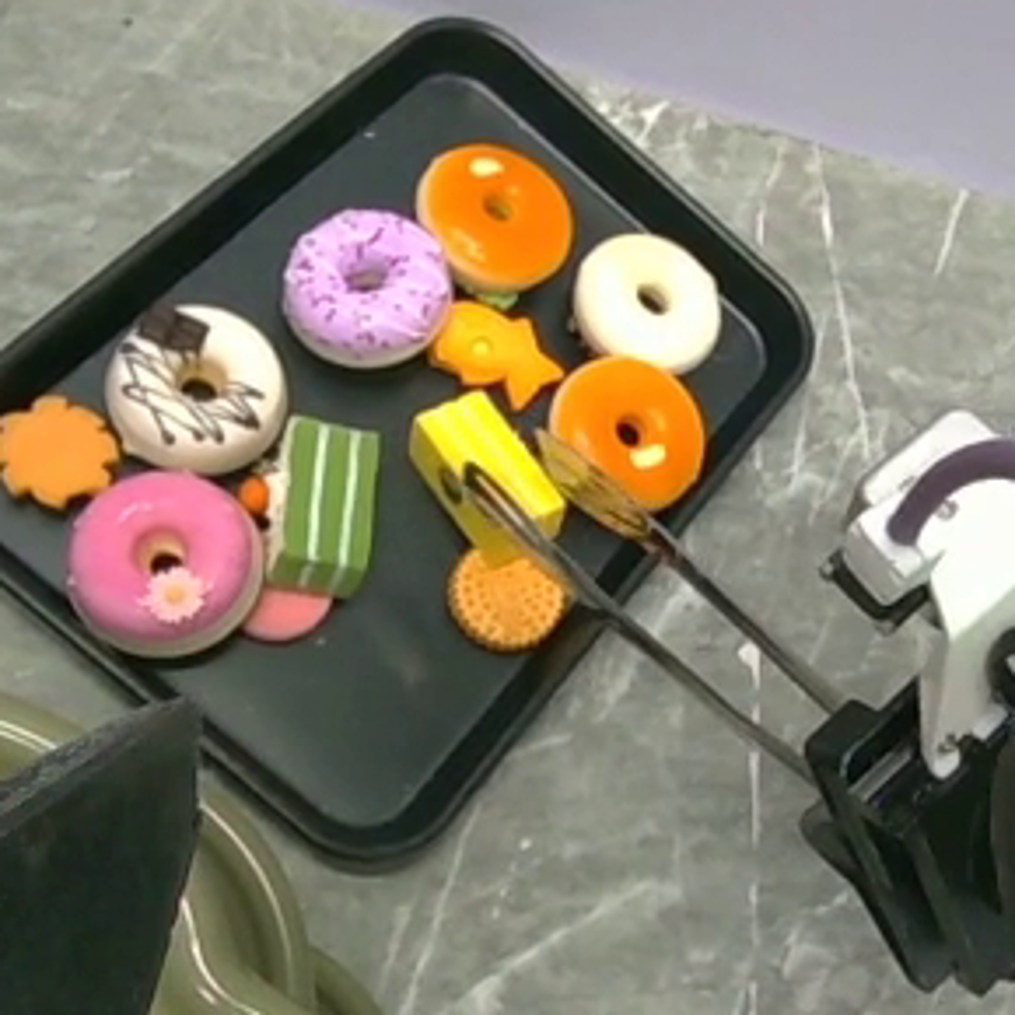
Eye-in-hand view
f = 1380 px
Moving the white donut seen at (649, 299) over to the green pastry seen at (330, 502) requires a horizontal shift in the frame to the left.
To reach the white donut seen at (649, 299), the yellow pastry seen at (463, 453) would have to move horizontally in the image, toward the right.
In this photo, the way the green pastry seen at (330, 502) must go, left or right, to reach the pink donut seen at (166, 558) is left.
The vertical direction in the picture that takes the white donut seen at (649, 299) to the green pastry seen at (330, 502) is down.
